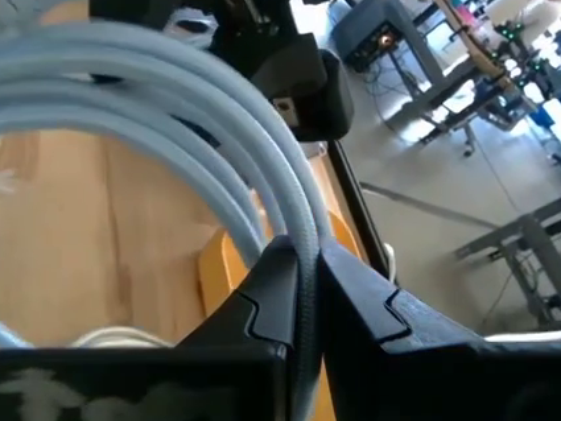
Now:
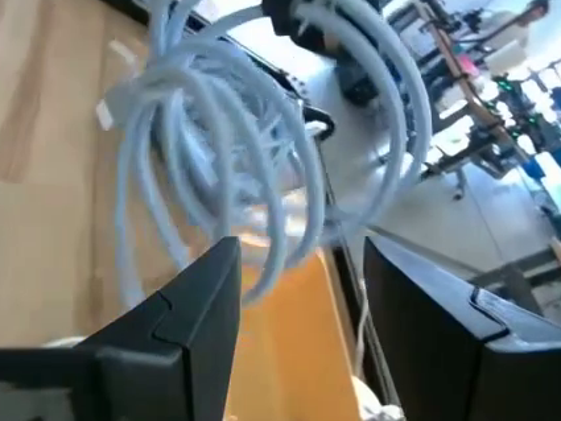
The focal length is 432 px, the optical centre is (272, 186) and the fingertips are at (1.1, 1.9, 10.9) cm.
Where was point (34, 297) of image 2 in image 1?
[64, 291]
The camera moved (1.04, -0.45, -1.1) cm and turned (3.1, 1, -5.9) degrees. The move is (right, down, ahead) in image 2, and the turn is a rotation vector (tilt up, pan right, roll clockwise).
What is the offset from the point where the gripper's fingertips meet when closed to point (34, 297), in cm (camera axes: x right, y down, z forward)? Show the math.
In image 1: (64, 291)
Lens distortion: small
Without the rotation = (64, 291) rotated by (-3.1, -1, 5.9) degrees = (41, 294)
Parallax in x = 41 - 34 = 7 px, too small to triangulate
Depth by eye ~ 29.4 cm
Right of the camera = (x - centre x) * depth / focal length = (34 - 272) * 29.4 / 432 = -16.2 cm
Down from the camera = (y - centre y) * depth / focal length = (297 - 186) * 29.4 / 432 = 7.6 cm
From the fingertips = (right, down, depth) - fingertips = (-16.2, 7.6, 29.4) - (1.1, 1.9, 10.9) = (-17.3, 5.7, 18.5) cm
Between the fingers? no
